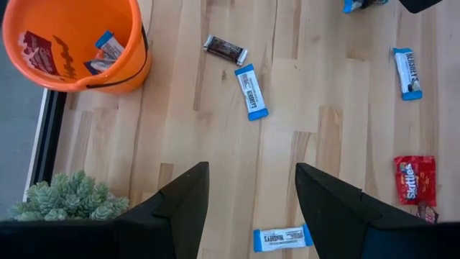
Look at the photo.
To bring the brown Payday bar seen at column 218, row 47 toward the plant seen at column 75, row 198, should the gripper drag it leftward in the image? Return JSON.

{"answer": "yes"}

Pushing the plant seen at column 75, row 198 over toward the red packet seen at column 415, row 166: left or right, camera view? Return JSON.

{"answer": "right"}

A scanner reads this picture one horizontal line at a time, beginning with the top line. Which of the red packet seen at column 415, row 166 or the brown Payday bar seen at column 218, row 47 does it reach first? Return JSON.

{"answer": "the brown Payday bar"}

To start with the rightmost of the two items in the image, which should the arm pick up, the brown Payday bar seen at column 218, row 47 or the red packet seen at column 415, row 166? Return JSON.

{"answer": "the red packet"}

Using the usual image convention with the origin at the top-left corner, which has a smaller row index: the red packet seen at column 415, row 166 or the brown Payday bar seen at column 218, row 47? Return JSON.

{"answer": "the brown Payday bar"}

